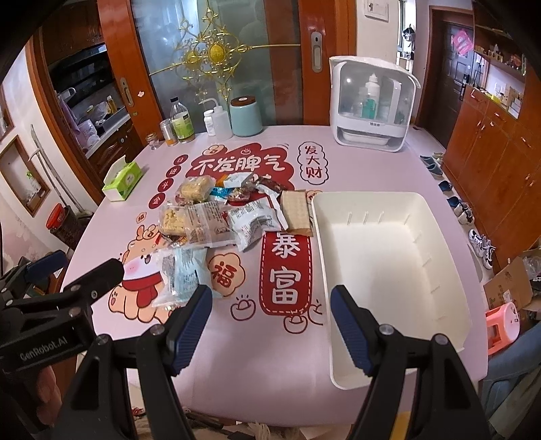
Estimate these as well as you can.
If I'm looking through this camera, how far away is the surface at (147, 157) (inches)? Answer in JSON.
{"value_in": 28.0}
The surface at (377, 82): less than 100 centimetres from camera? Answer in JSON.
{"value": true}
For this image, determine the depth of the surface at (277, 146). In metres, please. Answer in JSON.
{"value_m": 0.629}
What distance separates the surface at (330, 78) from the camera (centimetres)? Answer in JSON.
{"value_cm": 56.0}
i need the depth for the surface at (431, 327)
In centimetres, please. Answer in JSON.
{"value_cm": 26.3}
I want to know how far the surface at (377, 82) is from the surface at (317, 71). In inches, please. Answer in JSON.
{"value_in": 9.0}
